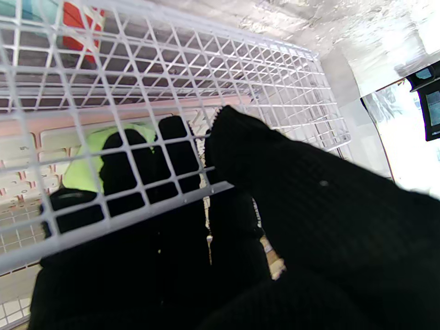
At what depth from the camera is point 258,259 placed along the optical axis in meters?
0.109

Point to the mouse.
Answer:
(86, 165)

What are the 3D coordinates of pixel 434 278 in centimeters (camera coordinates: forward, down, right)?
(4.4, 1.9, 3.5)

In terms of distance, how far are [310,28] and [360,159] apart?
0.690 m

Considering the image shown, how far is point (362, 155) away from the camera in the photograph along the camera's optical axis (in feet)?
2.625

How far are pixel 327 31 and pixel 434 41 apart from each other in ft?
0.922

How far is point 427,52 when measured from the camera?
43.8 centimetres

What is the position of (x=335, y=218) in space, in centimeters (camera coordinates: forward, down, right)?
(5.0, 1.0, 2.2)

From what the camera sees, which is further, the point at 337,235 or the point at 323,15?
the point at 323,15

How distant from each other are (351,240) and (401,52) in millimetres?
438

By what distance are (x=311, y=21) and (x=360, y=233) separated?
0.202 meters

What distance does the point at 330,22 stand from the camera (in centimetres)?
21.4

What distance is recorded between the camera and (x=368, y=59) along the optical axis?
1.146 feet

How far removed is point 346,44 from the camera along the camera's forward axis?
10.71 inches

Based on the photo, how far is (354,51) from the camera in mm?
299

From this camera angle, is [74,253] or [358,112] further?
[358,112]

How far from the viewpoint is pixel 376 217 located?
0.048m

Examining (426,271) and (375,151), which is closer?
(426,271)
